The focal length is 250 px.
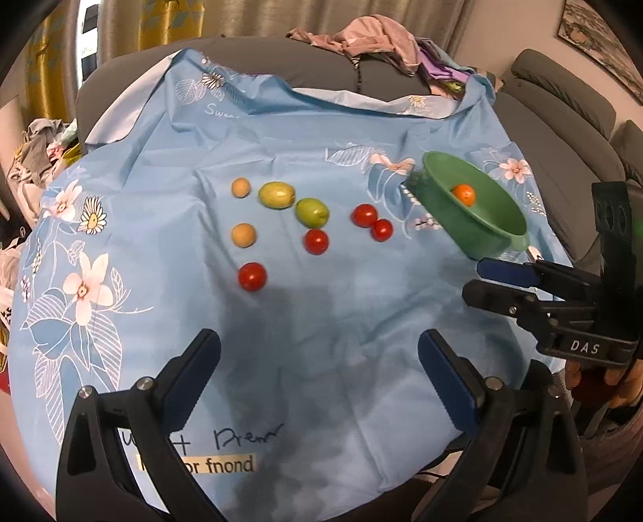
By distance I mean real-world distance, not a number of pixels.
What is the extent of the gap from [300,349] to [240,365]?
55 millimetres

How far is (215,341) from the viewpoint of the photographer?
3.81 inches

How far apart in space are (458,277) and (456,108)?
0.653m

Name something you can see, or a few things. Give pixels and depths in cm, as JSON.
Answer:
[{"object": "blue floral cloth", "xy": [321, 132], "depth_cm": 46.6}]

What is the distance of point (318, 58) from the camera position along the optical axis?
48.3 cm

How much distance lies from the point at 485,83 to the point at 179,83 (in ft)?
3.040

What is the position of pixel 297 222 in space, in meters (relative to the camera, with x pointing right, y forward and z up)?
(-0.030, 0.294, 0.048)

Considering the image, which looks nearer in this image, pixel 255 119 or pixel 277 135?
pixel 277 135

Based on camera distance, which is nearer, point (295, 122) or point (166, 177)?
point (166, 177)

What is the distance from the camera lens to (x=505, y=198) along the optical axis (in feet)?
1.132

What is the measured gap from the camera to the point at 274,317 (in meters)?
0.212

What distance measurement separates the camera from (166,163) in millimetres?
314

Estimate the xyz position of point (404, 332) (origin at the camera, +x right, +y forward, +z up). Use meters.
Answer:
(0.074, 0.206, -0.062)

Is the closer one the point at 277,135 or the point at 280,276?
the point at 280,276

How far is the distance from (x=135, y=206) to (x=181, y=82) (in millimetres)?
353

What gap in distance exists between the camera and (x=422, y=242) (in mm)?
302

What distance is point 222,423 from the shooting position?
0.144 meters

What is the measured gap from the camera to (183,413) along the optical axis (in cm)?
6.3
